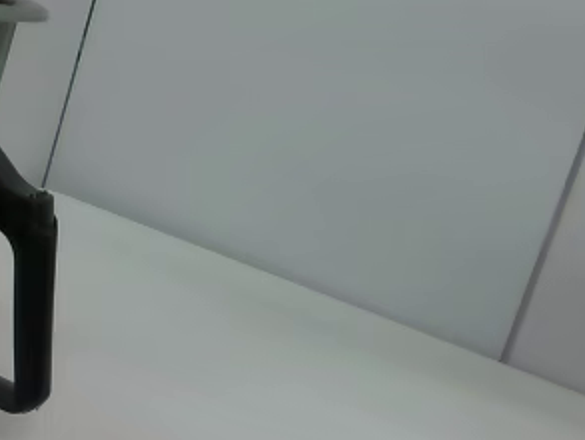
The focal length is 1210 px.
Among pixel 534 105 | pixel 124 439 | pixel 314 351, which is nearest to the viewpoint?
pixel 124 439

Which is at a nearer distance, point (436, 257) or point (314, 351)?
point (314, 351)

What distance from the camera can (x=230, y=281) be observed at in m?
0.88

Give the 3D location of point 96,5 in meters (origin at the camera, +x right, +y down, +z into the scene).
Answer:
(-0.158, -0.173, 0.968)

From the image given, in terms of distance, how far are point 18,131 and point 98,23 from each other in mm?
109

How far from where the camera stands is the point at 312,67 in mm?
924

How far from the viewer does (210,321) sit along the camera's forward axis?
77.3 centimetres

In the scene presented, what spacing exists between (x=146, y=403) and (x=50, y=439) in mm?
81

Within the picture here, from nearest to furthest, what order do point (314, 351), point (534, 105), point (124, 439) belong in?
point (124, 439), point (314, 351), point (534, 105)

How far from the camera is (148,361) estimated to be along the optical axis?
67.0cm

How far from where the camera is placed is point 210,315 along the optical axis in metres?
0.79

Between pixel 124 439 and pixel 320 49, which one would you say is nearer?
pixel 124 439

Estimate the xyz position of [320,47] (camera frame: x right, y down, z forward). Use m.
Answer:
(0.021, -0.131, 0.920)

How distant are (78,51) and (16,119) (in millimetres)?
75

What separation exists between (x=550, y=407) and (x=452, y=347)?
9.5 cm

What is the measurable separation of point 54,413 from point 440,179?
1.398 feet

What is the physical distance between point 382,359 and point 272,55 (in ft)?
0.85

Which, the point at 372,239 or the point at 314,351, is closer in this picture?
the point at 314,351

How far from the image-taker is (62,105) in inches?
38.79

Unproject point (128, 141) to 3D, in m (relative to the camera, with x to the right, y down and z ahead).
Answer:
(-0.132, -0.064, 0.974)

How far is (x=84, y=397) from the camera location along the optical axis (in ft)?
1.94

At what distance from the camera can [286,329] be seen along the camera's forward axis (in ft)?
2.66

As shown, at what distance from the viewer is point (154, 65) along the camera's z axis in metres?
0.96
